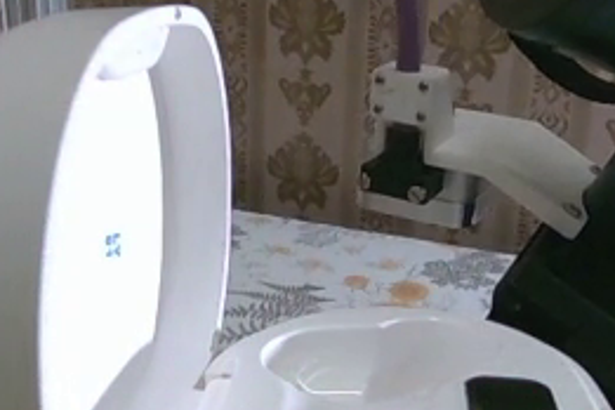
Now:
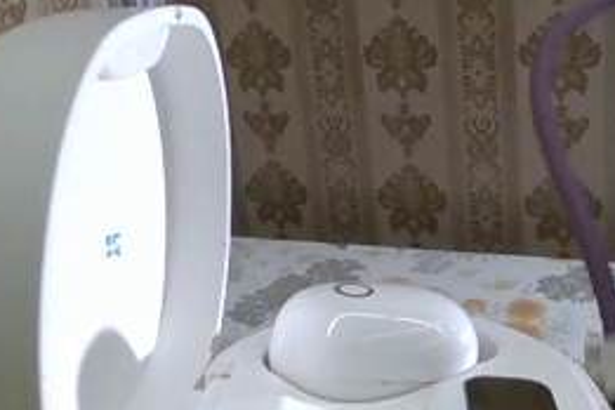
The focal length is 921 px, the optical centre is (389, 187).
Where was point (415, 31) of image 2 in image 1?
out of view
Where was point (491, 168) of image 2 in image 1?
hidden
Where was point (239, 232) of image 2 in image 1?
hidden
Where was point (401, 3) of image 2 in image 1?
out of view
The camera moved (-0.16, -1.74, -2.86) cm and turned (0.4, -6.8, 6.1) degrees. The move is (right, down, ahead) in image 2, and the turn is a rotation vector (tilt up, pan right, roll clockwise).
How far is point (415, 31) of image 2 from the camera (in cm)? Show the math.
Match in image 1: out of view, so can't triangulate
Depth by eye ≈ 80.0 cm
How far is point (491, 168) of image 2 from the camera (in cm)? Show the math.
Match in image 1: hidden, so can't triangulate
Depth by eye ≈ 82.0 cm
